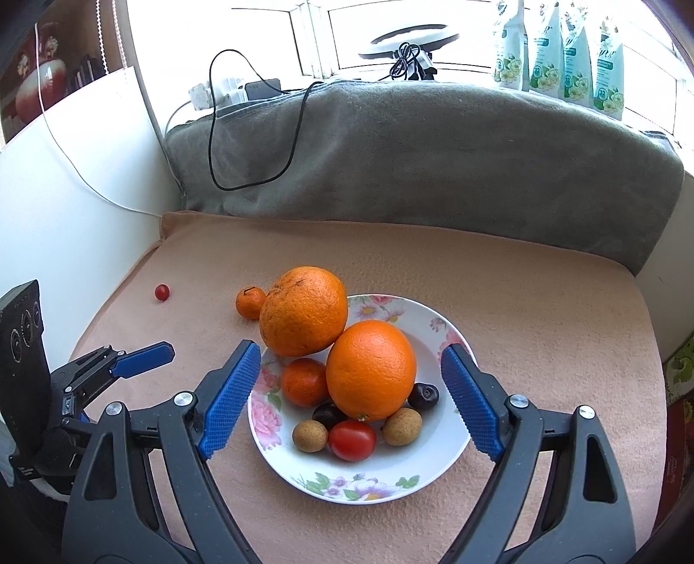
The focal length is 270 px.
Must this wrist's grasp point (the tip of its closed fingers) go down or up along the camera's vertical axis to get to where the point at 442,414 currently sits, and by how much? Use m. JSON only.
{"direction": "down", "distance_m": 0.066}

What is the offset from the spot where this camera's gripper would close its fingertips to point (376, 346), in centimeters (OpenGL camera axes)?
(1.7, -1.0, -3.8)

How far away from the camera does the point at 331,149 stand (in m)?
0.281

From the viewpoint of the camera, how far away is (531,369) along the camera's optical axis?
186 millimetres

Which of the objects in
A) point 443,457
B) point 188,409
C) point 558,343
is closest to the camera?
point 188,409

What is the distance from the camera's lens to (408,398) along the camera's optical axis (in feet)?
0.586

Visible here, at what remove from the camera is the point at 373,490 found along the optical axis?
0.128m

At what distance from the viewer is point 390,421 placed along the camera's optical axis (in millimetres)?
163

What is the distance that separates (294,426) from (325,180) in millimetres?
264

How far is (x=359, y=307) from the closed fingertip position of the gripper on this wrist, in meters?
0.117

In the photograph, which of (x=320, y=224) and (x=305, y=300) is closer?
(x=305, y=300)

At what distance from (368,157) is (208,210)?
0.351 meters

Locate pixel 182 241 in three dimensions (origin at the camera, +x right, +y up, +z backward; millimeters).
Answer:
(-317, 64, -440)

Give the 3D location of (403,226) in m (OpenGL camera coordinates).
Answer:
(0.070, 0.061, -0.334)

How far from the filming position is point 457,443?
0.459ft

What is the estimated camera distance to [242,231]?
0.415 meters

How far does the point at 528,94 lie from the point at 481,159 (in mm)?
95

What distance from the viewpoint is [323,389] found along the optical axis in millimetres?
188

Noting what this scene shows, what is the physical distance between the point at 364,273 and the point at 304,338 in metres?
0.144

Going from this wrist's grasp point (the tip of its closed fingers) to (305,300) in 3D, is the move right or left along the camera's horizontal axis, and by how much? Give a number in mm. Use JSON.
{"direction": "left", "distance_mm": 30}

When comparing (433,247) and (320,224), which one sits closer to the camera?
(433,247)

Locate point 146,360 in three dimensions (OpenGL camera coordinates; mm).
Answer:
(-163, -69, -162)

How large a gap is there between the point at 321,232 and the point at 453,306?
0.206 meters

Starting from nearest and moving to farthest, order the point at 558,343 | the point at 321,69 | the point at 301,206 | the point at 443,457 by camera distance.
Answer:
the point at 443,457, the point at 558,343, the point at 301,206, the point at 321,69

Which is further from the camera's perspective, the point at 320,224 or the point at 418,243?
the point at 320,224

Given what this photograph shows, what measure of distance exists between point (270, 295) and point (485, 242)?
25.3 centimetres

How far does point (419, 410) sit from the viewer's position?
0.575 feet
